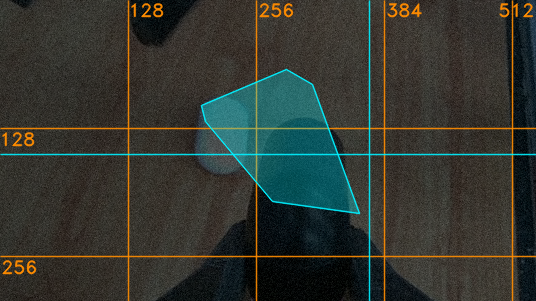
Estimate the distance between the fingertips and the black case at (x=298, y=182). About 1.2 inches
